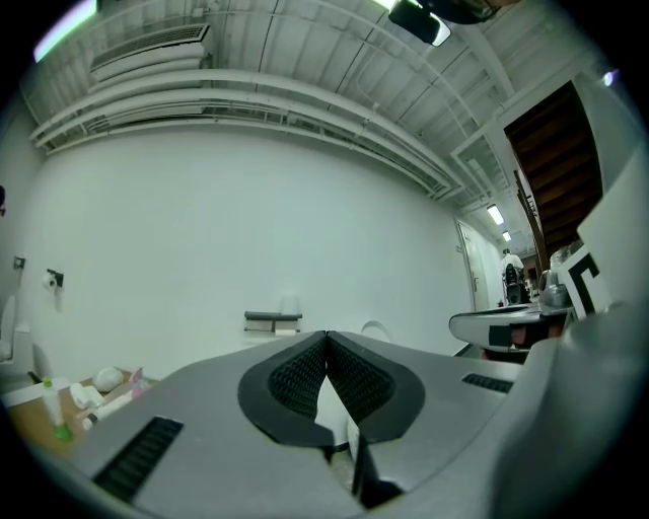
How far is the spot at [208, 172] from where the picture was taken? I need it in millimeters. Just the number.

864

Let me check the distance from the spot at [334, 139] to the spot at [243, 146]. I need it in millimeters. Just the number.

838

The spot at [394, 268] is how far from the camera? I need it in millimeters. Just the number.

1255

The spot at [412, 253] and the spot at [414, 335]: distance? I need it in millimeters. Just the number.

770

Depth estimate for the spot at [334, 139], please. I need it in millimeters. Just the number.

1268

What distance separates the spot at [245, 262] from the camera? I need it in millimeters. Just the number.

837

